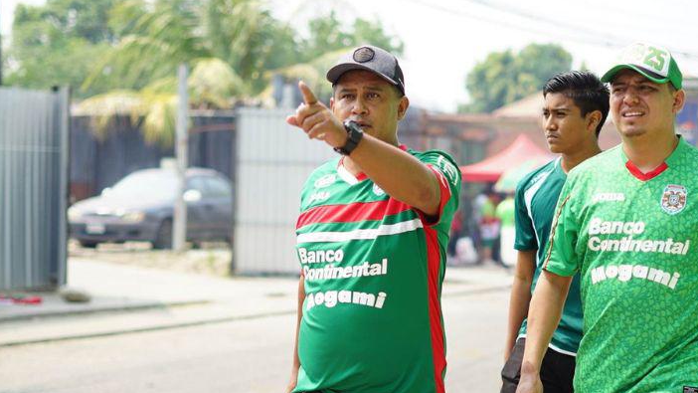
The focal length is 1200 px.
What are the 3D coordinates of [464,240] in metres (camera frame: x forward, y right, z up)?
(27.00, 2.61, -0.98)

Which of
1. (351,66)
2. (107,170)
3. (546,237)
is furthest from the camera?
(107,170)

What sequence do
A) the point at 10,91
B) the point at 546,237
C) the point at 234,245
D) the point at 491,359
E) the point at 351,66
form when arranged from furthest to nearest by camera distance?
the point at 234,245 → the point at 10,91 → the point at 491,359 → the point at 546,237 → the point at 351,66

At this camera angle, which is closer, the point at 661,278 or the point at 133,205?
the point at 661,278

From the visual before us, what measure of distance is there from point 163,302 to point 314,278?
13557 mm

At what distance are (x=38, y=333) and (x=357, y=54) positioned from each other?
1068 cm

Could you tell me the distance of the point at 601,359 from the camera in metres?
3.63

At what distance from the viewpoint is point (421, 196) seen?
3.26 meters

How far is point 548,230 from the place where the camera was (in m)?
4.63

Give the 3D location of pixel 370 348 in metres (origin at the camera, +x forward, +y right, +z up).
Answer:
(3.38, 0.06, -0.43)

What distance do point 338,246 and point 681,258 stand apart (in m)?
1.01

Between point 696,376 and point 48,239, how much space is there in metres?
14.7

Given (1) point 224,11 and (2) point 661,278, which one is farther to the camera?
(1) point 224,11

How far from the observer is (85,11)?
2967 inches

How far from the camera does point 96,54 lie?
6320cm

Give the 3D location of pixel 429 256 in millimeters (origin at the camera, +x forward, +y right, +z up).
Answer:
(3445, 230, -171)

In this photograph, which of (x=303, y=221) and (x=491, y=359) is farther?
(x=491, y=359)

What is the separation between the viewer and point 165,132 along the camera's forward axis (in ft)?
102

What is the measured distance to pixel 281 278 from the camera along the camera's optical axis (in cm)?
2141

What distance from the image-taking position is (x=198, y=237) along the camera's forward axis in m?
25.0

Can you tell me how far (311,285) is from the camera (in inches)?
139

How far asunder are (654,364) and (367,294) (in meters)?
0.89

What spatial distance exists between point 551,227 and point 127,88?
4674 cm
